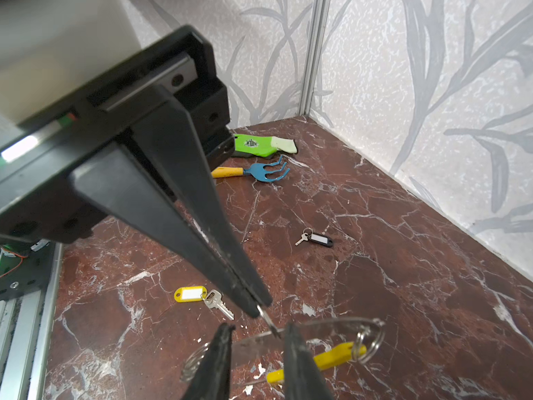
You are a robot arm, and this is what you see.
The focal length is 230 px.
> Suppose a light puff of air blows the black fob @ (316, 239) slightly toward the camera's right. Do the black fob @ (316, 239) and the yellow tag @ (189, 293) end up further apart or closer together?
Further apart
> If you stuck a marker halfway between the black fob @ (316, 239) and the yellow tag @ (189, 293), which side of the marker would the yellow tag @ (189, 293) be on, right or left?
Left
